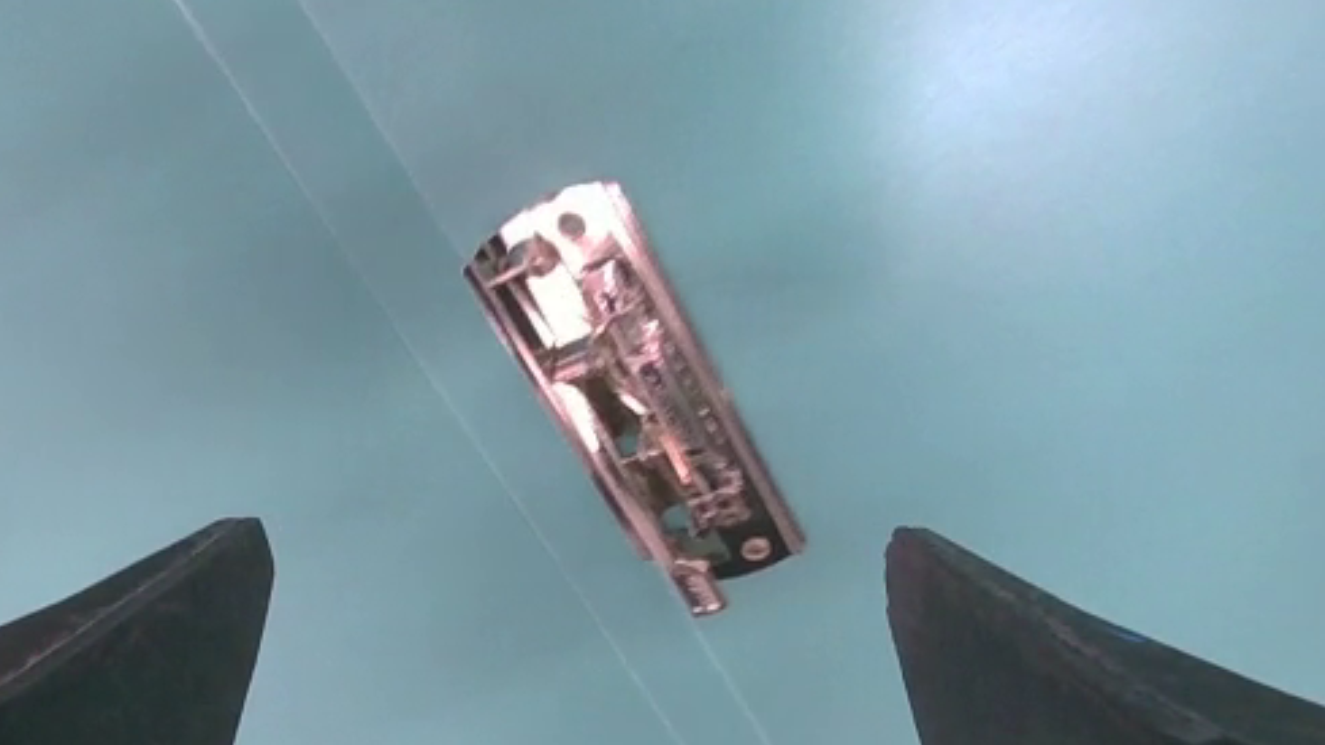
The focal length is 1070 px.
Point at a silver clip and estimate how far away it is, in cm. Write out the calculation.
Pixel: (570, 285)
Edges: (570, 437), (707, 365)
Apparent size = sqrt((707 - 570)^2 + (437 - 365)^2) = 155 px
Actual size: about 3.5 cm
Distance from the camera = focal length * actual size / apparent size = 1070 * 3.5 / 155 = 24.2 cm
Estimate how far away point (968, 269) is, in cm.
21.4
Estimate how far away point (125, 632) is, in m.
0.104
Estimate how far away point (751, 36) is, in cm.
19.5
